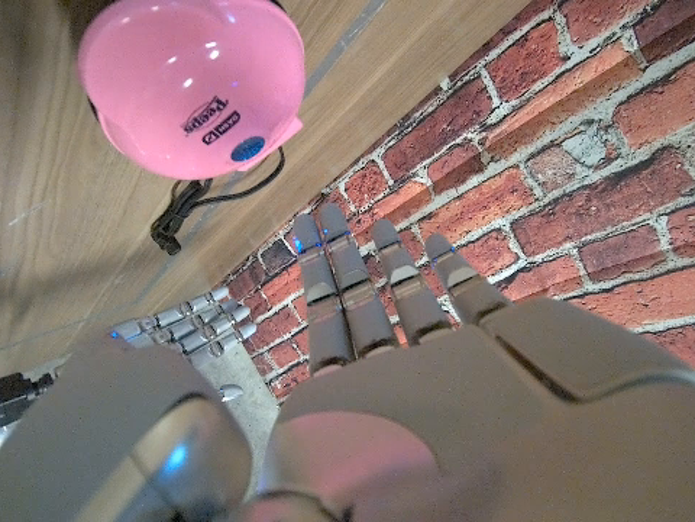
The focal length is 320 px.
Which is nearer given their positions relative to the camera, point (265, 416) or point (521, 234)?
point (521, 234)

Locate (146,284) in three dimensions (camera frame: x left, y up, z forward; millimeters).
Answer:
(374, -41, 588)

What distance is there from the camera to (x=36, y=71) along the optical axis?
0.176 metres

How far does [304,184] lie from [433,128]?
0.236 metres

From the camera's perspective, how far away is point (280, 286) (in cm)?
80.7

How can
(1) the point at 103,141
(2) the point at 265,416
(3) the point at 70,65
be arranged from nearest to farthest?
(3) the point at 70,65, (1) the point at 103,141, (2) the point at 265,416

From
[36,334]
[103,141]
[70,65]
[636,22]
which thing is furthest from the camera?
[36,334]

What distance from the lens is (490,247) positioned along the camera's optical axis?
539 millimetres

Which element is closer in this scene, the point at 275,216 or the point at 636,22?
the point at 636,22

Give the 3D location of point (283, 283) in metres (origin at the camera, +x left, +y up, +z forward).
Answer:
(0.162, -0.052, 0.800)

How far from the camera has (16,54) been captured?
0.165m

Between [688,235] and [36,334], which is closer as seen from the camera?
[688,235]

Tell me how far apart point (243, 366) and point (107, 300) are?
1.548 feet

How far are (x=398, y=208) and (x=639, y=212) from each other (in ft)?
1.097

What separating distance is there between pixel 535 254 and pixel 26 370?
0.992 metres

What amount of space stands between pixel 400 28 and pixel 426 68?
12.8 centimetres

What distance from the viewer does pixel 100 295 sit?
51.2 centimetres

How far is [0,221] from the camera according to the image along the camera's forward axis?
0.256m

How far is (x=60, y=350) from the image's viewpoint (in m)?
0.652

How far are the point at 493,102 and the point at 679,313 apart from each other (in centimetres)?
36.2

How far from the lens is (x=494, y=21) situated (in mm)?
432

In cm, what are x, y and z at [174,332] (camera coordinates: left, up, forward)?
(21.6, -8.2, 39.2)

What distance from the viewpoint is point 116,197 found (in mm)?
313
